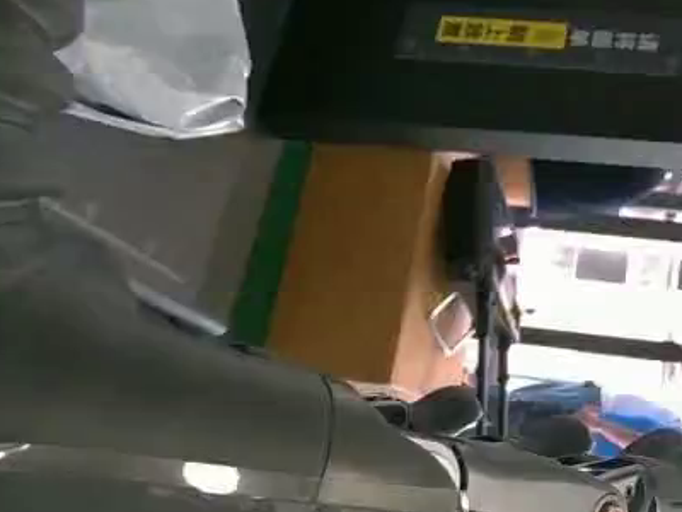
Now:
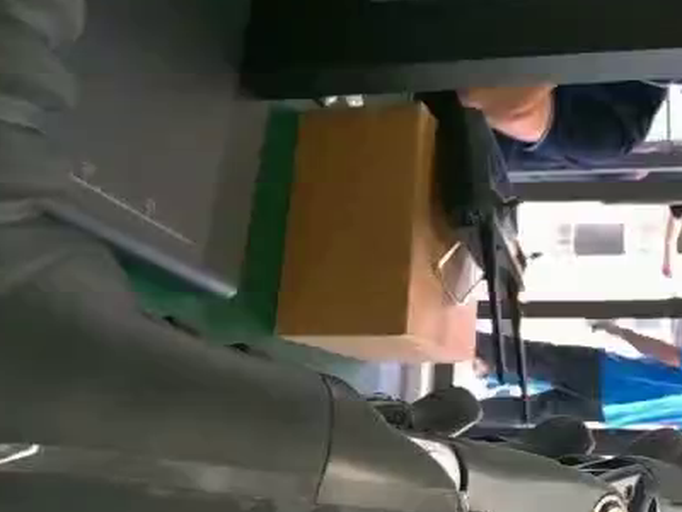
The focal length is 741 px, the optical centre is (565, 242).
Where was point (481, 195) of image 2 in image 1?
[483, 250]
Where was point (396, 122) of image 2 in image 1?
[408, 161]
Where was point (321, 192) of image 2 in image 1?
[324, 229]
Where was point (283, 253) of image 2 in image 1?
[279, 286]
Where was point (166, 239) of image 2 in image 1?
[161, 278]
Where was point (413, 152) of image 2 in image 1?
[420, 201]
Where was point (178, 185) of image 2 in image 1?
[180, 224]
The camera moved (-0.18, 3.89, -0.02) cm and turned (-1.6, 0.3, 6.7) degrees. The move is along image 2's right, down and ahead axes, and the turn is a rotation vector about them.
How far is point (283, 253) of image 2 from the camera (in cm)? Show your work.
In image 1: (279, 286)
Lens distortion: small
Without the rotation = (279, 286) rotated by (1.6, -0.3, -6.7) degrees = (281, 299)
Shift in y = 299 - 253 = 46 px
Pixels from centre = 299 - 242 = 57 px
Depth = (focal length * move down - pixels from centre * move ahead) / shift = (741 * 3.89 - 57 * (-0.02)) / 46 = (2882.49 - (-1.14)) / 46 = 2883.63 / 46 = 62.7 cm
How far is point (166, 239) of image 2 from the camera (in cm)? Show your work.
In image 1: (161, 278)
Lens distortion: small
Without the rotation = (161, 278) rotated by (1.6, -0.3, -6.7) degrees = (162, 305)
Shift in y = 305 - 239 = 66 px
Pixels from centre = 305 - 242 = 63 px
Depth = (focal length * move down - pixels from centre * move ahead) / shift = (741 * 3.89 - 63 * (-0.02)) / 66 = (2882.49 - (-1.26)) / 66 = 2883.75 / 66 = 43.7 cm
